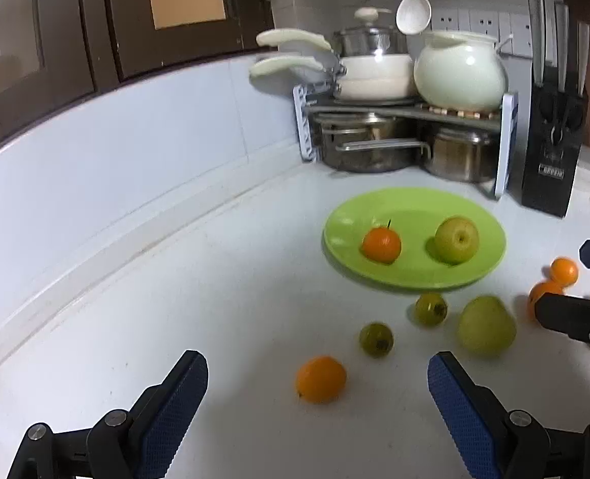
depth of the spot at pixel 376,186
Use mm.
Roughly 509 mm from the viewpoint.

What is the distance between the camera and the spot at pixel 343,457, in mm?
I'd say 168 mm.

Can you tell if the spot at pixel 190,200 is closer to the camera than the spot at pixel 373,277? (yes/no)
No.

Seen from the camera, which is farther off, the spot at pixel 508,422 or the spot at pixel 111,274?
The more distant is the spot at pixel 111,274.

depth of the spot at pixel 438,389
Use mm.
92 mm, roughly.

